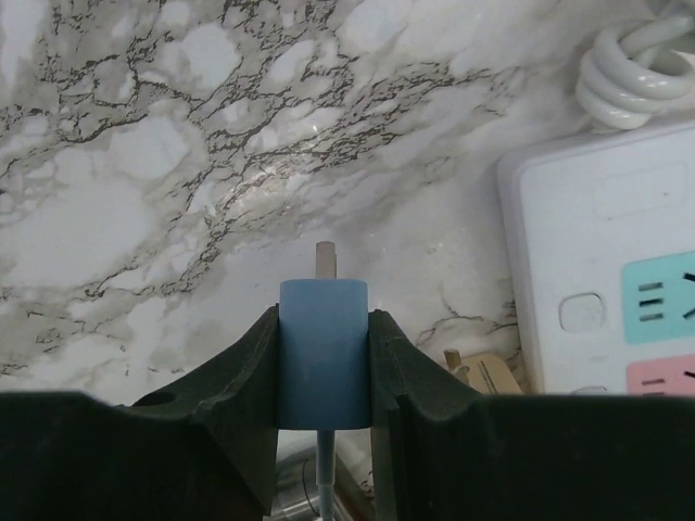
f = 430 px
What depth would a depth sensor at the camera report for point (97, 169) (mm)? 179 millimetres.
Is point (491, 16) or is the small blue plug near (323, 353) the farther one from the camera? Point (491, 16).
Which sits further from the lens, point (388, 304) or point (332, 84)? Point (388, 304).
